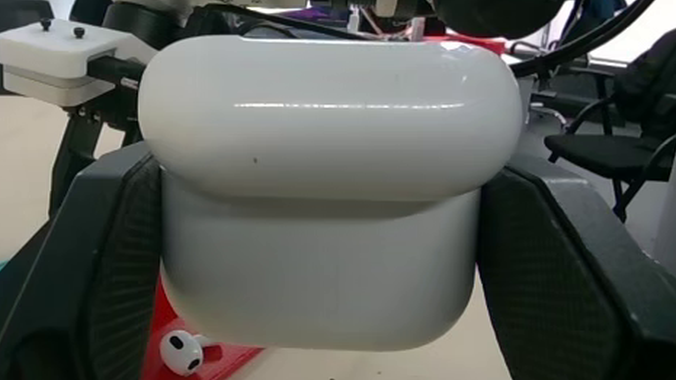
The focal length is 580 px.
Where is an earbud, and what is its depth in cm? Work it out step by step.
Position in the image: (182, 347)
Opposite edges: (161, 338), (203, 362)
Size in the image = sqrt((203 - 161)**2 + (362 - 338)**2) = 48 px
Physical size ~ 2.0 cm
Distance = focal length * physical size / size in the image = 580 * 2.0 / 48 = 24.2 cm
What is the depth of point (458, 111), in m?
0.074
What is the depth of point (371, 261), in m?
0.084
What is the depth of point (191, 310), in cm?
9.0
